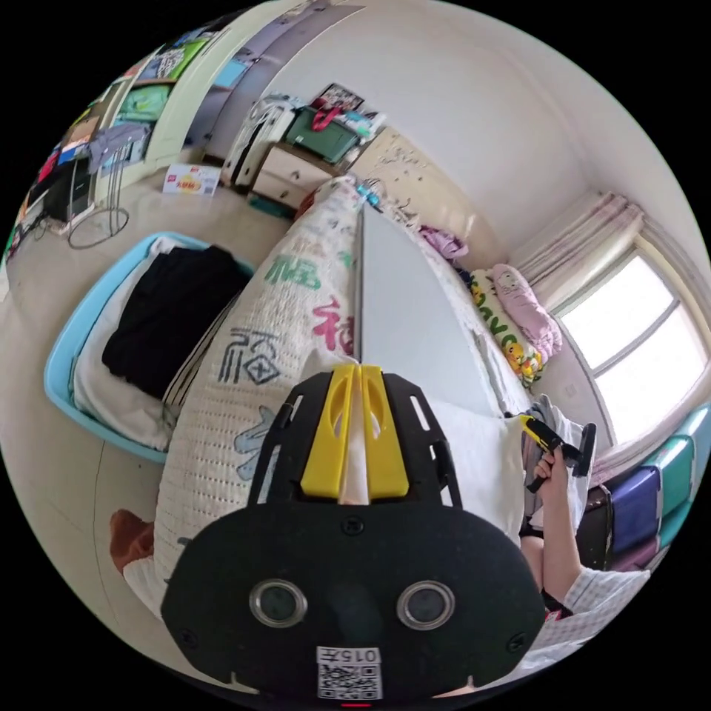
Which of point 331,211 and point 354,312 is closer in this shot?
point 354,312

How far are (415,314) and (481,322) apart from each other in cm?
104.6

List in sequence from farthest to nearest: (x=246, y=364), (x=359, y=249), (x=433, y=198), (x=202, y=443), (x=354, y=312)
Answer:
(x=433, y=198)
(x=359, y=249)
(x=354, y=312)
(x=246, y=364)
(x=202, y=443)

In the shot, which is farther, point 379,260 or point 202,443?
point 379,260

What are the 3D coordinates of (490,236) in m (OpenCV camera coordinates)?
(1.591, -1.520, 1.937)

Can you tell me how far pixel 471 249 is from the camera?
80.28 inches

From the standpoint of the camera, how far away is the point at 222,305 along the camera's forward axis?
455 millimetres

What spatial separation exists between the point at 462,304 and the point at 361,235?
0.783 m

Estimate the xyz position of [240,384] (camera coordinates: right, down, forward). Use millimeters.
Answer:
(-121, 22, 192)

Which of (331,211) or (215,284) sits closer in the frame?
(215,284)

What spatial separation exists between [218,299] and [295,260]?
246 millimetres

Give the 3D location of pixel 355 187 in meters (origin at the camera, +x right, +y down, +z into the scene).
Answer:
(-0.022, -1.259, 1.185)

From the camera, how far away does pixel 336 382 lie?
10.8 centimetres

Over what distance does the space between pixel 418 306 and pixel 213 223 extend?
1406 millimetres

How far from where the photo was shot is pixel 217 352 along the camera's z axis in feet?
0.686

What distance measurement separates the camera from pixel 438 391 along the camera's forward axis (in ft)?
1.281

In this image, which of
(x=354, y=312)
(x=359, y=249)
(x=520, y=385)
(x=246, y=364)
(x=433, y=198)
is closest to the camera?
(x=246, y=364)

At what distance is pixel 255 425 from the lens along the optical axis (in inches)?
6.84

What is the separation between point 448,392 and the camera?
0.417 meters

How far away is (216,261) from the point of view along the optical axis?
0.440 m

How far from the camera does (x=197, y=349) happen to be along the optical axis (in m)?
0.378

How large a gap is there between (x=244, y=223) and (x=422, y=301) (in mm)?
1382

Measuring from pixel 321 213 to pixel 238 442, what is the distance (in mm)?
741
